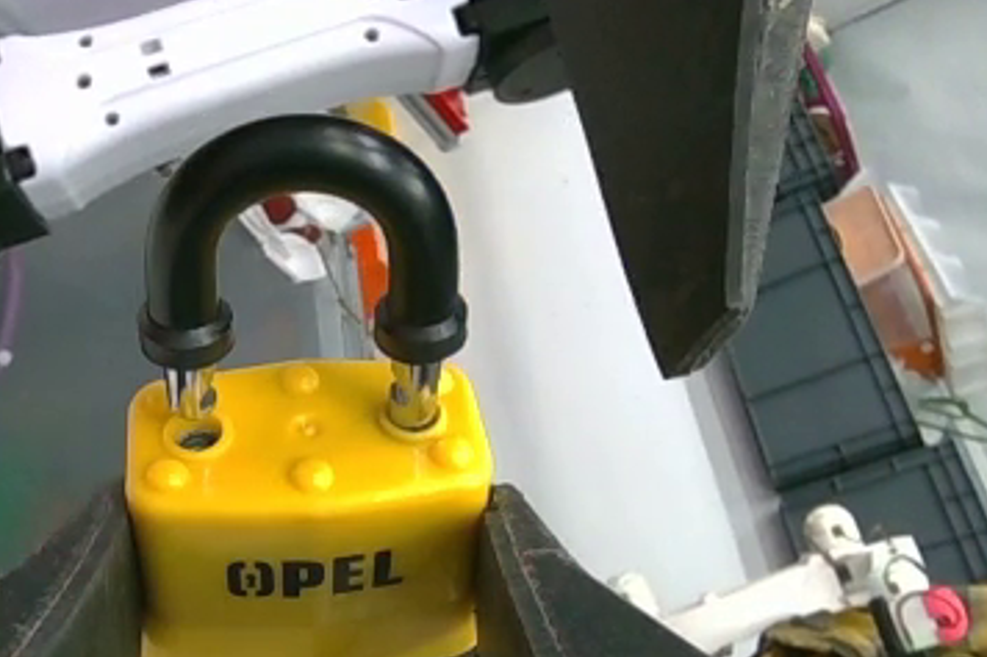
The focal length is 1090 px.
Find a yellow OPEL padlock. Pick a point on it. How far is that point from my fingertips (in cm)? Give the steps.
Where the fingertips would meet: at (318, 508), depth ≈ 14.9 cm
Yellow OPEL padlock: at (306, 494), depth ≈ 12.6 cm
Ahead = object depth - fingertip depth = 12.6 - 14.9 = -2.3 cm
Right of the fingertips ≈ 0.0 cm
Down from the fingertips ≈ -0.4 cm
Total distance = √(ahead² + right² + down²) = √((-2.3)² + 0.0² + (-0.4)²) = 2.3 cm
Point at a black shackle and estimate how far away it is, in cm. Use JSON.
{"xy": [317, 151], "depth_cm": 10.6}
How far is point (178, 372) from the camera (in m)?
0.12
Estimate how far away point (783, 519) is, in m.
2.13
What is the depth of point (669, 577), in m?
2.17
